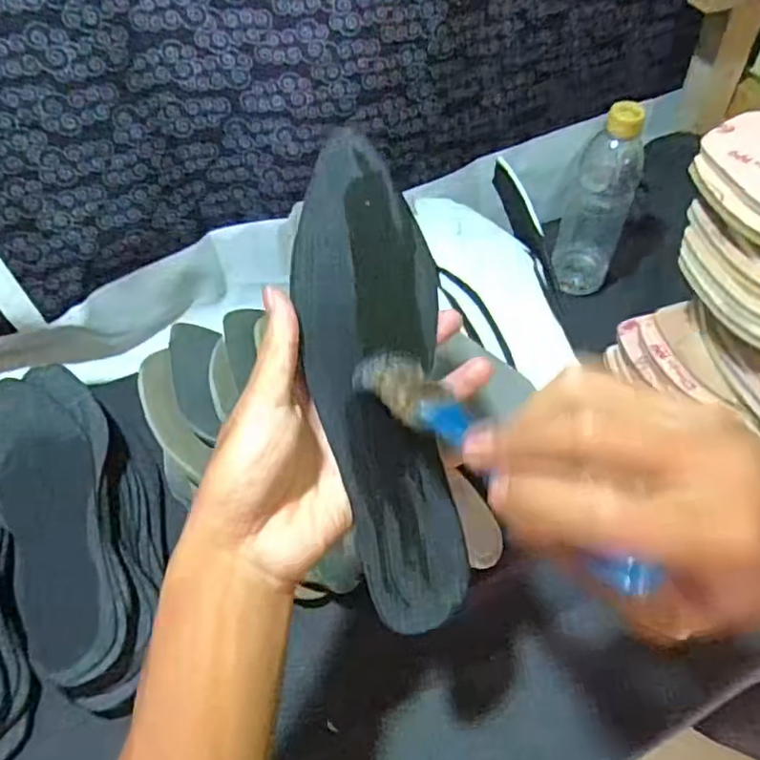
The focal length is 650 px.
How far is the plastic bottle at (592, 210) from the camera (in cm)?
61.4
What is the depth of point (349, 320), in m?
0.313
